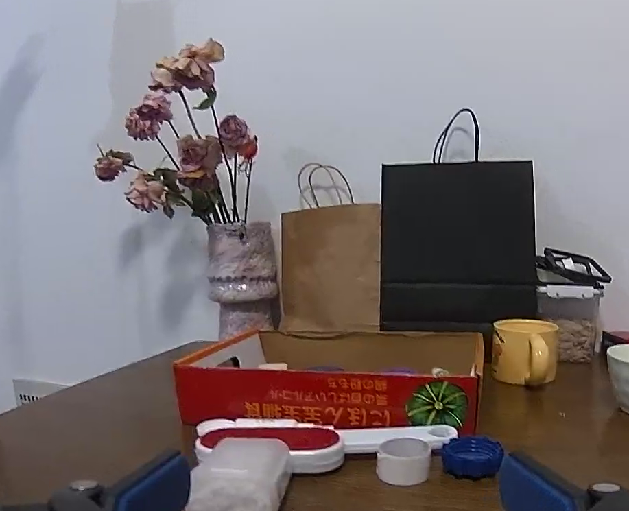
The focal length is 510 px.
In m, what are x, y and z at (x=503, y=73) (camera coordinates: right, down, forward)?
(0.334, -0.343, 0.849)

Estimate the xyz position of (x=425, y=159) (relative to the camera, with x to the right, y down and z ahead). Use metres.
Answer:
(0.199, -0.179, 0.908)

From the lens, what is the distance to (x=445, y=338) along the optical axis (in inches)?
26.01

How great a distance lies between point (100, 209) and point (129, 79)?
0.329 m

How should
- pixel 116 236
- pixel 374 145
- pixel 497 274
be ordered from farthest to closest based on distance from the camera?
pixel 116 236, pixel 374 145, pixel 497 274

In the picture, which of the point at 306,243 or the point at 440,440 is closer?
the point at 440,440

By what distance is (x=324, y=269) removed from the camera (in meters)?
0.917

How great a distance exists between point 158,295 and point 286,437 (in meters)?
0.798

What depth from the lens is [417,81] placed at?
0.908 m

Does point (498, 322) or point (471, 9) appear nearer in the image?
point (498, 322)

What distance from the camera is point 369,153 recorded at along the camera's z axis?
947mm

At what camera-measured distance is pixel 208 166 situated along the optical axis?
856mm

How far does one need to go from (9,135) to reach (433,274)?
1.316 m

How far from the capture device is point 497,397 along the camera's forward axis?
1.907 feet

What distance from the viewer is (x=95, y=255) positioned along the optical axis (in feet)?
3.971

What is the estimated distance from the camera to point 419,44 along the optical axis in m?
0.902

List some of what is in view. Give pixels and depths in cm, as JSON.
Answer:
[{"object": "red box", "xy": [326, 398], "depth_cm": 48.3}, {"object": "blue cap", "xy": [473, 457], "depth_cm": 37.1}, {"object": "red-topped case", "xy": [315, 440], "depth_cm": 41.6}, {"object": "white cup", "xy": [402, 461], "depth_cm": 37.4}, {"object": "frosted tub", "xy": [240, 490], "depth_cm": 31.7}]

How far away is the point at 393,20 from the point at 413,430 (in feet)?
2.588
